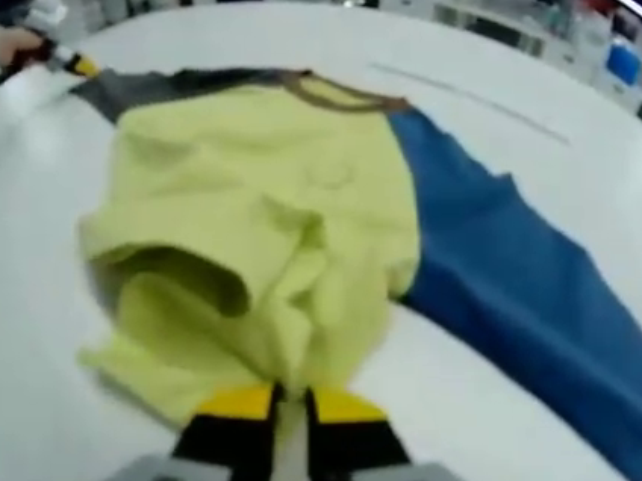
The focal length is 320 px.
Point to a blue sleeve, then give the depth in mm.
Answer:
(545, 300), 154 mm

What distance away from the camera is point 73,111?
13.04 inches

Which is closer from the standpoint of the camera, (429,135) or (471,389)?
(471,389)

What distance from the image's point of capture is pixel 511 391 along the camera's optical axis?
0.404 feet

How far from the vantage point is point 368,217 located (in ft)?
0.620

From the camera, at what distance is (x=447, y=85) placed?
1.191ft

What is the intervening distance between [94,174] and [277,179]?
171 millimetres

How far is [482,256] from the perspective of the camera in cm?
17.4

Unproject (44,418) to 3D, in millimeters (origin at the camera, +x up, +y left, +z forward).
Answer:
(-94, 136, 95)

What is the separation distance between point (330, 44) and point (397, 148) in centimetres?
35.2

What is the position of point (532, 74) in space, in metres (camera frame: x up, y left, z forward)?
(0.343, -0.463, 0.498)

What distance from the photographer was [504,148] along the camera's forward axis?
0.872 feet

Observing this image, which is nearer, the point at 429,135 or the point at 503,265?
the point at 503,265

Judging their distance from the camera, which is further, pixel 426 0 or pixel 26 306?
pixel 426 0

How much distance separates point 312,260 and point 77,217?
0.610ft

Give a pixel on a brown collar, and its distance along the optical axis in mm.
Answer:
(339, 93), 305 mm

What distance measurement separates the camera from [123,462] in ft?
0.305

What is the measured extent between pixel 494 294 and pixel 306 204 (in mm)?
122

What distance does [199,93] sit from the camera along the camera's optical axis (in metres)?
0.311
